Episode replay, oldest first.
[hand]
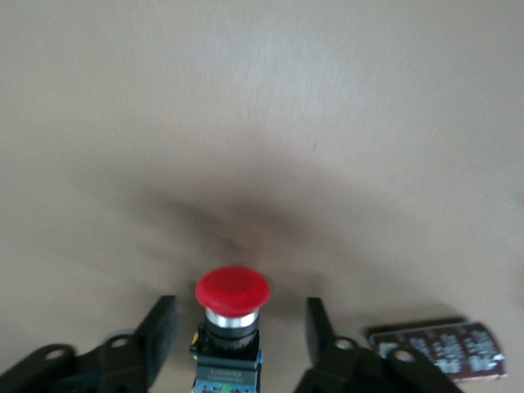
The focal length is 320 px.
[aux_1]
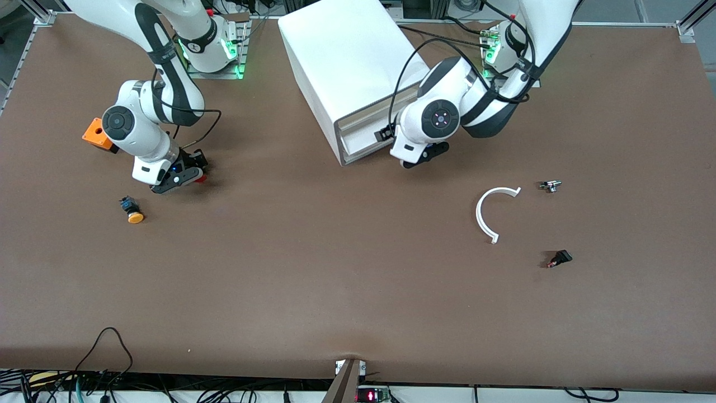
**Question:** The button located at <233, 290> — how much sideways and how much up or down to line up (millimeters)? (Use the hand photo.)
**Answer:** Left 4 mm and up 14 mm.

